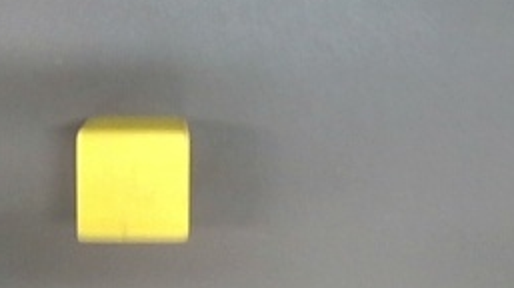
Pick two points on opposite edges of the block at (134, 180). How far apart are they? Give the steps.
Actual size ≈ 5.0 cm
Endpoints: (75, 180), (191, 180)
Apparent size = 191 - 75 = 116 px
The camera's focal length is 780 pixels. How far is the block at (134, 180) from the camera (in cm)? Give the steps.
Distance = focal length * actual size / apparent size = 780 * 5.0 / 116 = 33.6 cm
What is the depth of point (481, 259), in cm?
39.0
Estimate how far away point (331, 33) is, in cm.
37.8
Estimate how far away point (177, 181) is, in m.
0.337
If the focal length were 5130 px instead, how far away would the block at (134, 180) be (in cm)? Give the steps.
Distance = focal length * actual size / apparent size = 5130 * 5.0 / 116 = 221.1 cm
